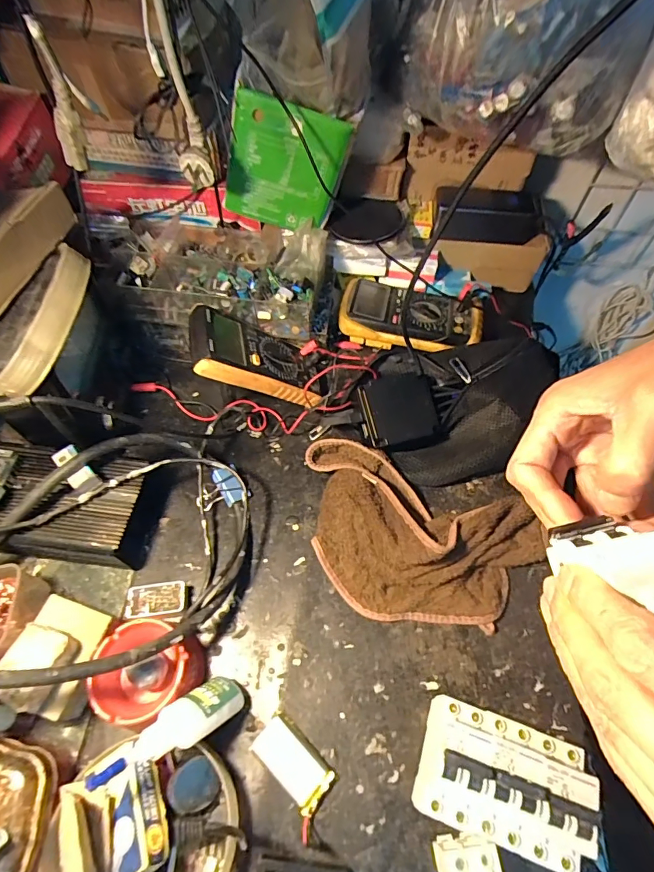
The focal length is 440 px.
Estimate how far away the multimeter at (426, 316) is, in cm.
59.5
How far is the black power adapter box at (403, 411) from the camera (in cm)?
48.8
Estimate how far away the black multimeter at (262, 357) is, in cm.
50.5
